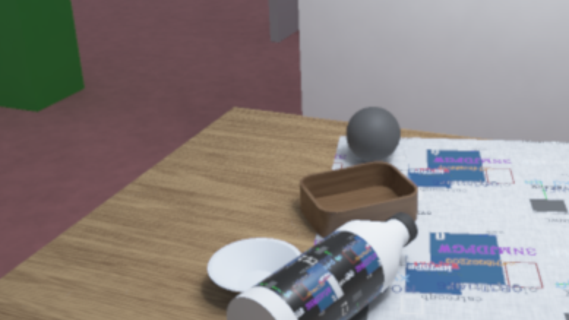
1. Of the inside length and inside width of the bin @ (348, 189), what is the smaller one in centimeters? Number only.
8
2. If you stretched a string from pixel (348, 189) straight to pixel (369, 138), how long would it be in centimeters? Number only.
7
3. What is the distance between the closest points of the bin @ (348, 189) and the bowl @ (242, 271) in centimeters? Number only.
6
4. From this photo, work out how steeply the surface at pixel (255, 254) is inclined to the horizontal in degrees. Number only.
42
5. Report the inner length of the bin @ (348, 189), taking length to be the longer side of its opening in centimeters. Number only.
10
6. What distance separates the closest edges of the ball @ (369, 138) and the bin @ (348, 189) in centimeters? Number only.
4
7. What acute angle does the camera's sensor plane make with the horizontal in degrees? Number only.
65
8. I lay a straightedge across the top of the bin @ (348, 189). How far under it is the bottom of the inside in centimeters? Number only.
3
